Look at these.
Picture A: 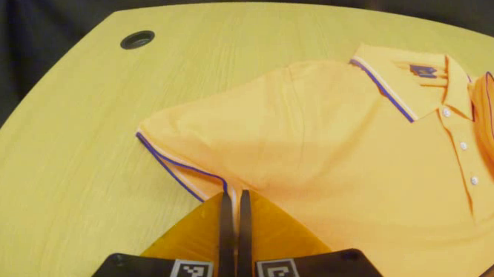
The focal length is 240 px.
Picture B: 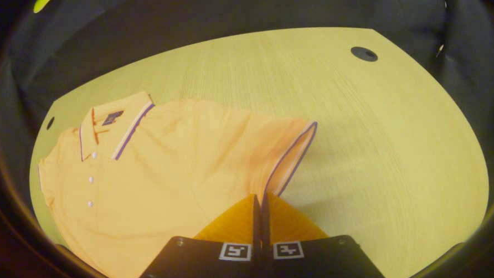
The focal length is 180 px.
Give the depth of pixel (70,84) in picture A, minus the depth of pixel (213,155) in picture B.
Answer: 8.2 cm
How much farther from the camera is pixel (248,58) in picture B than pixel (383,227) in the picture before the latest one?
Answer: 12.5 cm
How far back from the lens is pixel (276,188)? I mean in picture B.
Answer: 15.8 cm
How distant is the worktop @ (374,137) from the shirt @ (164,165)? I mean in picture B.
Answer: 24.3 cm
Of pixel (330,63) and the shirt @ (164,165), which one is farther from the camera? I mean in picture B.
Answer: Pixel (330,63)
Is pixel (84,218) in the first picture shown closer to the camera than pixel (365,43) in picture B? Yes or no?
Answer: Yes
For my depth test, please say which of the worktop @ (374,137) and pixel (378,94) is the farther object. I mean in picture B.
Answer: Pixel (378,94)
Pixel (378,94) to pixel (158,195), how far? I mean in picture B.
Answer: 31.7 cm
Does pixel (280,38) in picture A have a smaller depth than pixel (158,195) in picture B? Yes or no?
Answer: No
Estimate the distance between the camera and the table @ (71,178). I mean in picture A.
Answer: 18.7 cm
